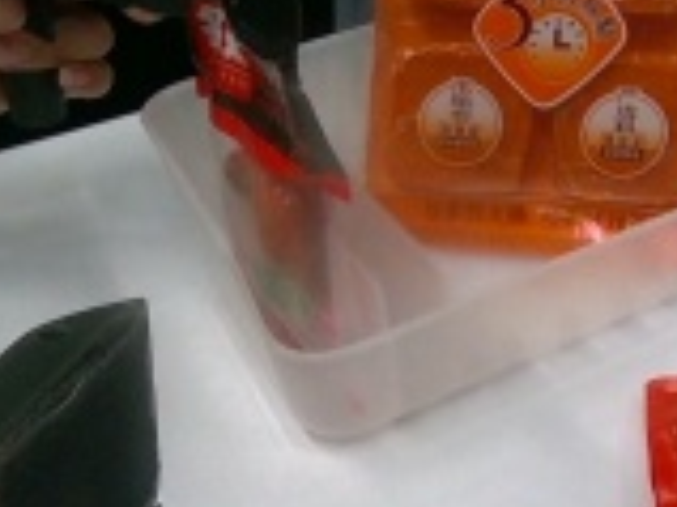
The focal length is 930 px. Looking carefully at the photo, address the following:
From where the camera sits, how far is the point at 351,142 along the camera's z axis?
1.398ft

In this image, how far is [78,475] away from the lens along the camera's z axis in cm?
7.1

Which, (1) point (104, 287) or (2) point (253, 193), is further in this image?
(1) point (104, 287)

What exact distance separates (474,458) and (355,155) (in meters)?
0.164

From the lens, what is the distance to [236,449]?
13.42 inches

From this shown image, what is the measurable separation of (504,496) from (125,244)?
0.245 m

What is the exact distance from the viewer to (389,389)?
1.054 ft

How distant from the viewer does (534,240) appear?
402mm

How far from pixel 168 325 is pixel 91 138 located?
0.673ft

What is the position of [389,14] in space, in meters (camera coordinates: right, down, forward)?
(0.023, -0.100, 0.397)

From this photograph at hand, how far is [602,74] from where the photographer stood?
1.234 feet

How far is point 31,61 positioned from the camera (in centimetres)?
37.9

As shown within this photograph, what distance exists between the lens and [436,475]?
12.41 inches

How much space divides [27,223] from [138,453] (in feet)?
1.448

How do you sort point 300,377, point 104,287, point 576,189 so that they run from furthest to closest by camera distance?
point 104,287, point 576,189, point 300,377

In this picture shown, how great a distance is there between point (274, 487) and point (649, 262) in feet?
0.533

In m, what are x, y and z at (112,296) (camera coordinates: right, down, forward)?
(-0.102, 0.020, 0.433)

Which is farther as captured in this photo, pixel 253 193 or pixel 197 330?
pixel 197 330

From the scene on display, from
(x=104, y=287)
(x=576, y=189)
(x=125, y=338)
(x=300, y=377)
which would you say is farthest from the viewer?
(x=104, y=287)

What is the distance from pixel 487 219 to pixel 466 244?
0.015 m

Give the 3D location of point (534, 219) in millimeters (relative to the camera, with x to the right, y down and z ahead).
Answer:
(86, -15, 402)

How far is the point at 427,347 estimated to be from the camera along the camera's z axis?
1.032ft

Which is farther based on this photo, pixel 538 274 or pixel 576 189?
pixel 576 189
